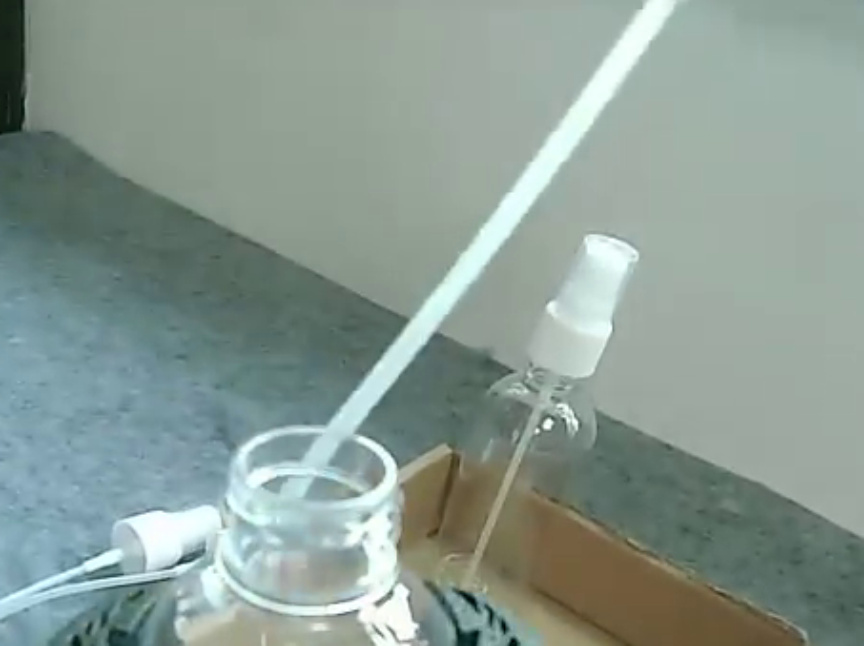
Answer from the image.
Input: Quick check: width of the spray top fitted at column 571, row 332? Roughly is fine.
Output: About 0.02 meters, judging by the image.
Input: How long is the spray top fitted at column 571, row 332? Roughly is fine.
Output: About 0.04 meters.
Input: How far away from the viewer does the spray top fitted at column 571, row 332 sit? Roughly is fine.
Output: Roughly 0.27 meters.
